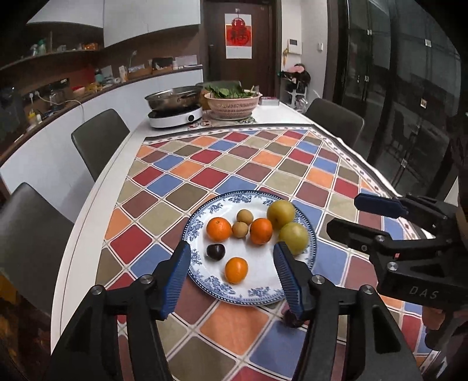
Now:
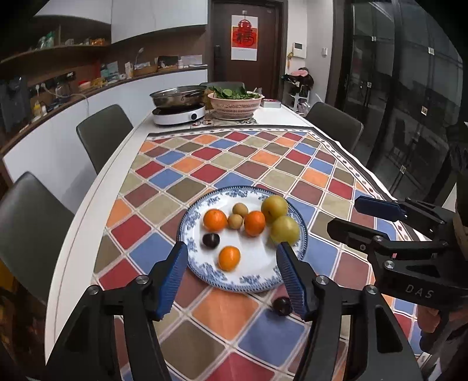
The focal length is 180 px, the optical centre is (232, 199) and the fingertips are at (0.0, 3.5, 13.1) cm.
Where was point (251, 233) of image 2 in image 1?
[258, 242]
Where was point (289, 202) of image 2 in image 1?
[295, 206]
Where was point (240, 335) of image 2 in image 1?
[251, 349]
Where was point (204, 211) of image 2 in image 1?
[207, 219]
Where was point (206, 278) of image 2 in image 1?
[212, 292]
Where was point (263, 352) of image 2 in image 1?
[275, 365]
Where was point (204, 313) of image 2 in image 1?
[212, 328]
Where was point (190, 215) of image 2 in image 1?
[193, 224]
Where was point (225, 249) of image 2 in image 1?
[231, 260]
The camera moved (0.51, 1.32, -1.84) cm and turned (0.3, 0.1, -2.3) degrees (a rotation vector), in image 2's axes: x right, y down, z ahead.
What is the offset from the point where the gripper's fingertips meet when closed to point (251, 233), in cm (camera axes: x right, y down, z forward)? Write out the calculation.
Match in image 1: (258, 242)
Lens distortion: small
Corrected for the turn = (258, 242) rotated by (-0.3, -0.1, 2.3) degrees = (256, 244)
Parallax in y = 244 - 233 = 11 px
Pixels from centre = 244 - 199 = 45 px
Depth = (focal length × move down - pixels from centre × move ahead) / parallax = (180 × 1.32 - 45 × (-1.84)) / 11 = (237.6 - (-82.8)) / 11 = 320.4 / 11 = 29.1 cm
Right of the camera ≈ 3.2 cm
Down from the camera ≈ 5.7 cm
From the fingertips = (right, down, depth) - fingertips = (3.2, 5.7, 29.1) - (0.0, 3.5, 13.1) = (3.2, 2.2, 16.0) cm
Is that point where the fingertips would close? no
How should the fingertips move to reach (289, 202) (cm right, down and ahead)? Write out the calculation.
Match in image 1: (295, 206)
Lens distortion: small
Corrected for the turn = (295, 206) rotated by (-0.3, -0.1, 2.3) degrees = (294, 209)
Parallax in y = 209 - 202 = 7 px, too small to triangulate
Depth ≈ 34.0 cm
Right of the camera ≈ 11.3 cm
Down from the camera ≈ 0.7 cm
From the fingertips = (right, down, depth) - fingertips = (11.3, 0.7, 34.0) - (0.0, 3.5, 13.1) = (11.3, -2.8, 20.9) cm
Is that point where the fingertips would close? no
